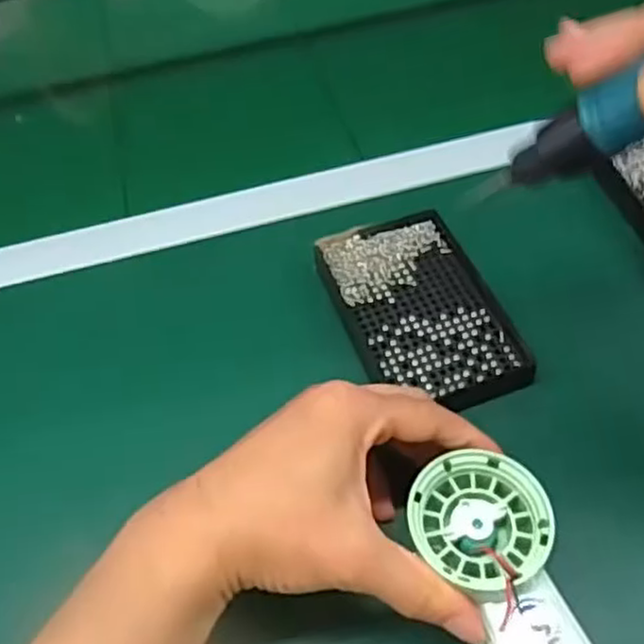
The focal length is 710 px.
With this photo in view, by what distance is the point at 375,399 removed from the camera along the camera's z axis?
322 mm

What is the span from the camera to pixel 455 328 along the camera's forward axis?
43.4cm

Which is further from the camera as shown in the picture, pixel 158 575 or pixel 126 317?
pixel 126 317

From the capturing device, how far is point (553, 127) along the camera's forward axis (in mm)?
317

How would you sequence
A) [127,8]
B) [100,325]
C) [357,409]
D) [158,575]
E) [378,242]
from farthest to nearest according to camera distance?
[127,8] → [100,325] → [378,242] → [357,409] → [158,575]

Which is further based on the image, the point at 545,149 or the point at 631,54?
the point at 545,149

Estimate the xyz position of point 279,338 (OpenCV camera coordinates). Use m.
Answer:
(-0.036, 0.014, 0.606)

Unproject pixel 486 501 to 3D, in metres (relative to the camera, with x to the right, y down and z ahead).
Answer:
(0.076, 0.082, 0.332)

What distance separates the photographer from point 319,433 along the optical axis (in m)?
0.31

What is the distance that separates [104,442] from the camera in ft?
1.72

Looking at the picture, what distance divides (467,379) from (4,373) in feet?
1.00

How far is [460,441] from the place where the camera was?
34.1 centimetres

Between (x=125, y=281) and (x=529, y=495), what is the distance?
353mm

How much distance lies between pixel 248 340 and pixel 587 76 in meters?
0.37

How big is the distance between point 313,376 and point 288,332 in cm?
4.3

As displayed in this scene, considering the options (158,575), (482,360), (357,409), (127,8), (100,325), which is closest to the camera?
(158,575)

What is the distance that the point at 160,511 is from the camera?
29.6 centimetres

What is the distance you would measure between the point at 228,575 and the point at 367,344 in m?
0.18

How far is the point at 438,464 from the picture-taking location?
336 millimetres

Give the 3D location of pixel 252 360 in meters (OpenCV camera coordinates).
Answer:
(-0.058, 0.032, 0.597)

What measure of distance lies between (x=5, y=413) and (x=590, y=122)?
0.40 metres

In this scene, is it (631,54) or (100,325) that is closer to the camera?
(631,54)

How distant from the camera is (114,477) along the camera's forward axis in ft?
1.71
